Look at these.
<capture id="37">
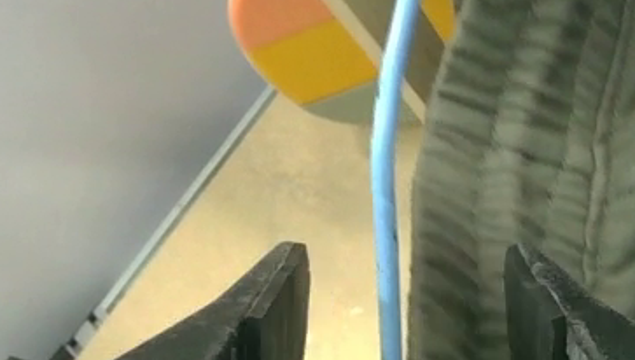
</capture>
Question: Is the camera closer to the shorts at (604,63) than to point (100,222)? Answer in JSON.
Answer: {"result": true}

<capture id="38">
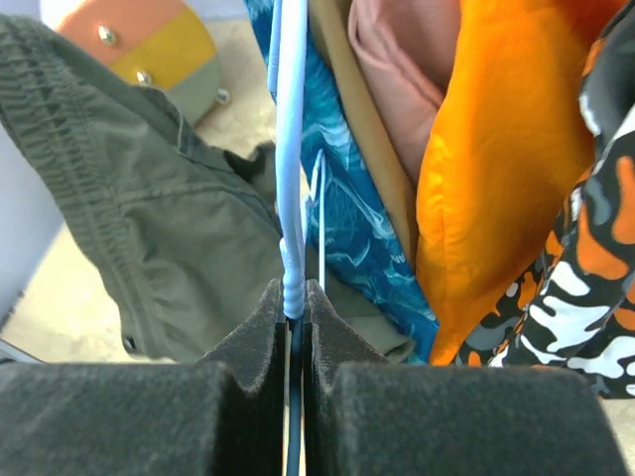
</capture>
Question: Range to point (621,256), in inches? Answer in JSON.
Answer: {"result_in": 8.0}

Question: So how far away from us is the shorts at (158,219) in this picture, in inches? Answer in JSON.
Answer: {"result_in": 13.1}

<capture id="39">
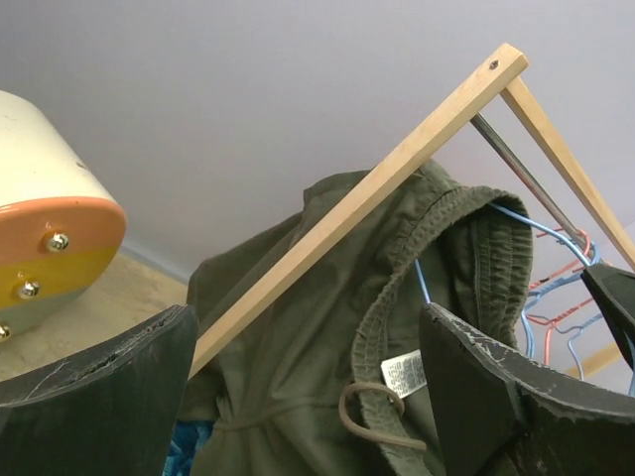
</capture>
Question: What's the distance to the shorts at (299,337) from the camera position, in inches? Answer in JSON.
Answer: {"result_in": 15.8}

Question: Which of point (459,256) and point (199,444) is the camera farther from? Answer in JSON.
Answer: {"result": "point (199,444)"}

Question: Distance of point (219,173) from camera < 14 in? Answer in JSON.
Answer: {"result": false}

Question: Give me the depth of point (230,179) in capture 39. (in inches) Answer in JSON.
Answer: {"result_in": 29.5}

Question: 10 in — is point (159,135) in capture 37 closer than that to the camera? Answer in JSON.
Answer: {"result": false}

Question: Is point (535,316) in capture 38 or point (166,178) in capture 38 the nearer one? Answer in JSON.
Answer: {"result": "point (535,316) in capture 38"}

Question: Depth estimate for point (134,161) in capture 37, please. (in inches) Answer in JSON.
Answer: {"result_in": 30.0}

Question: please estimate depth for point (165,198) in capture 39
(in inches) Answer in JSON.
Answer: {"result_in": 29.9}

